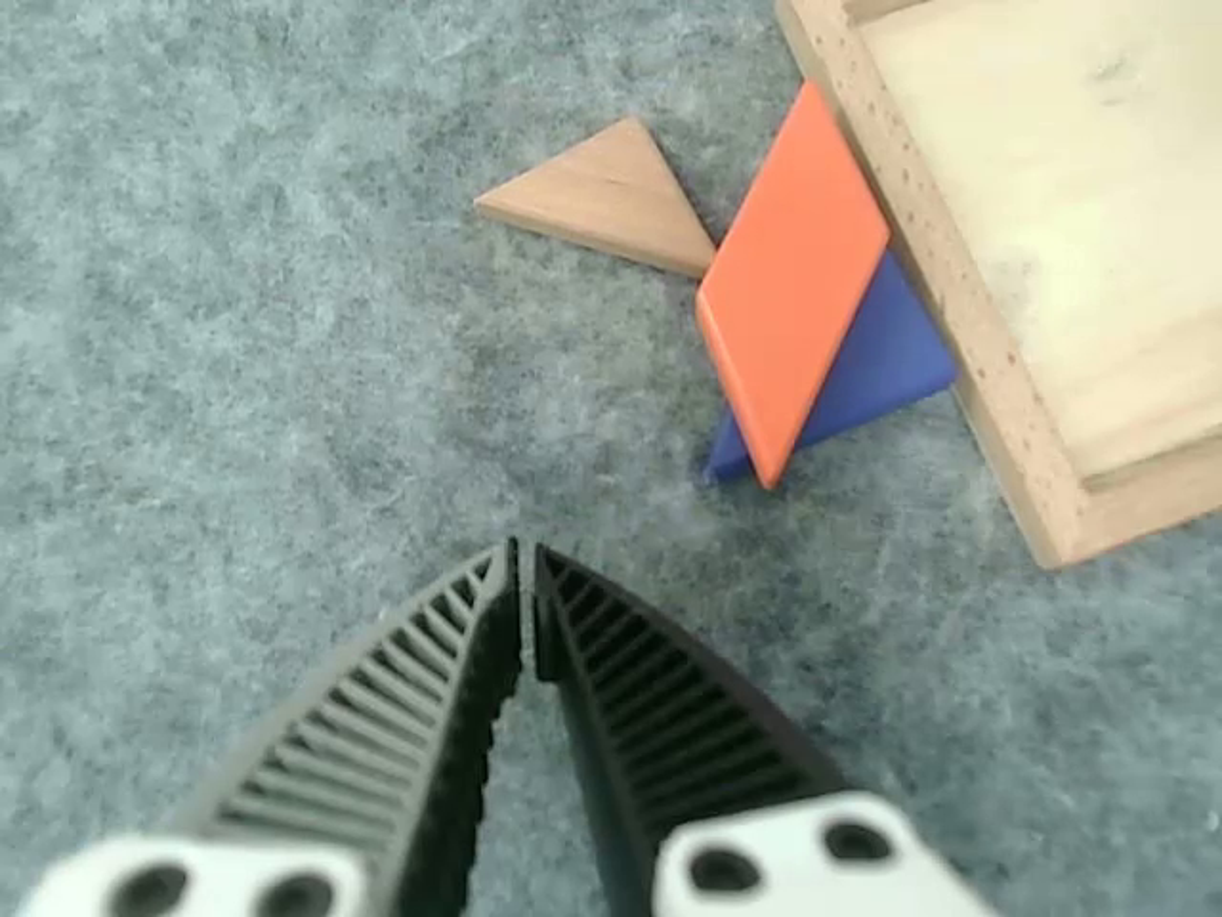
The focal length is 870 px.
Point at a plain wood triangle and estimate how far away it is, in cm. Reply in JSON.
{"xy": [608, 193], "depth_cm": 14.3}
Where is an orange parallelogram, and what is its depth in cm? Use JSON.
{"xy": [793, 287], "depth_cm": 12.5}
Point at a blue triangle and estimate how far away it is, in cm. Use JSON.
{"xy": [883, 354], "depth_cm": 13.5}
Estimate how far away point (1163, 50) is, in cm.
15.1
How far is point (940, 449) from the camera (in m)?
0.14
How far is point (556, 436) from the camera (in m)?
0.14
